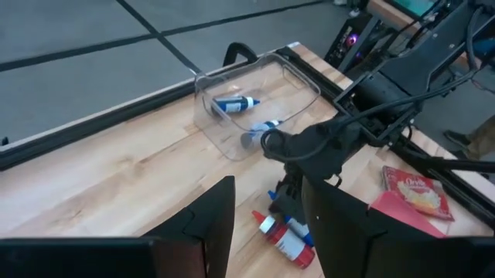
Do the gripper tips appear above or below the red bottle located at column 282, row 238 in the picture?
The gripper tips appear above the red bottle located at column 282, row 238 in the picture.
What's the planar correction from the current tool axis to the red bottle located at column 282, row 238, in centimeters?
In the gripper's own frame, pointing the fingers straight at the red bottle located at column 282, row 238 calls for a shift of 4.3 cm to the right and 23.1 cm down.
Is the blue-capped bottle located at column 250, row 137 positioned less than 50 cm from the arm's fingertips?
yep
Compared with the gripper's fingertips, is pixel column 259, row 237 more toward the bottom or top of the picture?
Pixel column 259, row 237 is nearer the bottom of the picture than the gripper's fingertips.
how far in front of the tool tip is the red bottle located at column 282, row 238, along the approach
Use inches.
About 9.1 in along the axis.
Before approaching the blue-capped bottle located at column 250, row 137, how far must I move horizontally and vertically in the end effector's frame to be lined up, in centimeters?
Shift 1.0 cm to the left and 10.9 cm down.
